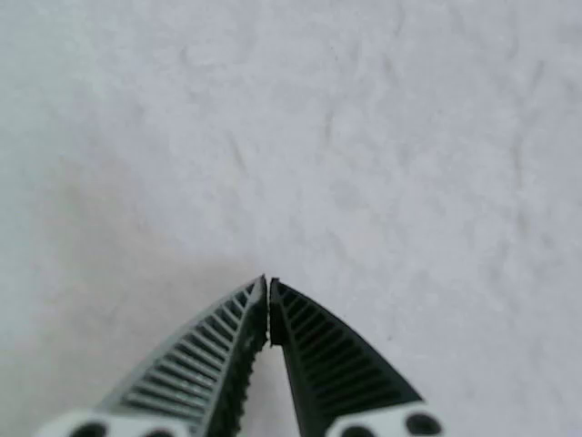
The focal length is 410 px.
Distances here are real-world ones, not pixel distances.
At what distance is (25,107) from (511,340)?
0.210 m

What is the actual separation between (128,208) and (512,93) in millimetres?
144

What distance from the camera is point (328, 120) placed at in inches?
5.85

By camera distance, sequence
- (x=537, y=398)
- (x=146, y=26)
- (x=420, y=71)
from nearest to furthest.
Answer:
1. (x=537, y=398)
2. (x=420, y=71)
3. (x=146, y=26)

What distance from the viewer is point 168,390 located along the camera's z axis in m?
0.085

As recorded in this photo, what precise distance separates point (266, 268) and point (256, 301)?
3.1 cm

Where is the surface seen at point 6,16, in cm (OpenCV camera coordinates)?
(-13.4, -9.7, 19.2)

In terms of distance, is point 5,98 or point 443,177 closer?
point 443,177

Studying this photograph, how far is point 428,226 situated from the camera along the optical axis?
0.135m

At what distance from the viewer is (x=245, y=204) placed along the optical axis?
0.151 m

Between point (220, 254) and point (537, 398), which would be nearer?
point (537, 398)

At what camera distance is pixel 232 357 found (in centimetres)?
9.5

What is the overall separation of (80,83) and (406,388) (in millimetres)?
173

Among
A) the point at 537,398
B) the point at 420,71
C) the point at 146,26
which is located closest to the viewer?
the point at 537,398

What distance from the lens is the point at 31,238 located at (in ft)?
0.554

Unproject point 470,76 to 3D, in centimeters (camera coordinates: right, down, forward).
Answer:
(6.1, -4.9, 14.0)

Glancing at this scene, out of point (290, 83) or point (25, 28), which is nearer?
point (290, 83)

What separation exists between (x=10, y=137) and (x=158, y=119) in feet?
0.234

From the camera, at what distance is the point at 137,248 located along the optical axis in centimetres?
15.8

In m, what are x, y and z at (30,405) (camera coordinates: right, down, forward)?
(-0.100, 0.070, 0.158)

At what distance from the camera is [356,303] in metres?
0.136

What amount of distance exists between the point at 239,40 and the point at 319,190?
0.069 m

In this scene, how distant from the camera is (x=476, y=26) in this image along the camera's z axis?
0.466 ft
